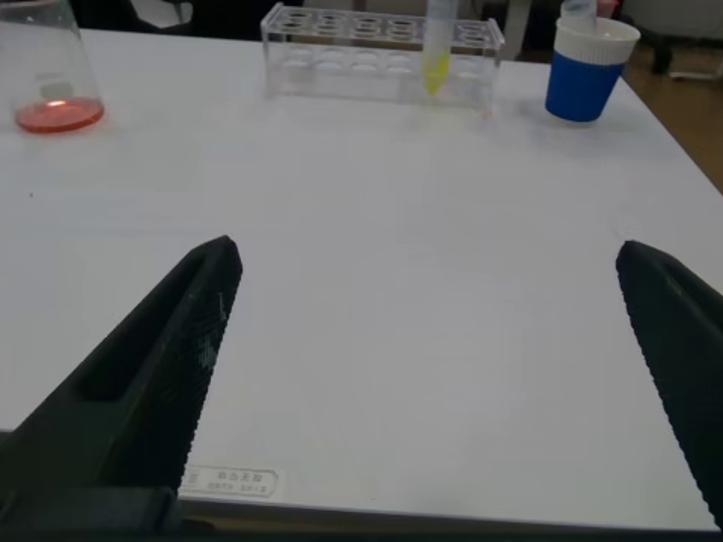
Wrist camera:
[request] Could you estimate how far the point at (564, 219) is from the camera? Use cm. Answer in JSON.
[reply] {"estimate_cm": 37.5}
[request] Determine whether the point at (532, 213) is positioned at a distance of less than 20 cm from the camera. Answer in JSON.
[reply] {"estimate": false}
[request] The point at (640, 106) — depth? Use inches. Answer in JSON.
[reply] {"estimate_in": 21.2}
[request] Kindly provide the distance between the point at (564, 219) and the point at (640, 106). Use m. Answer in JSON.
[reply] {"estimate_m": 0.272}
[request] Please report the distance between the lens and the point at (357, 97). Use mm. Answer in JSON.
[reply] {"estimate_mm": 524}
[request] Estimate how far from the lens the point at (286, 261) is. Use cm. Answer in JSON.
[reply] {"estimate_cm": 33.2}
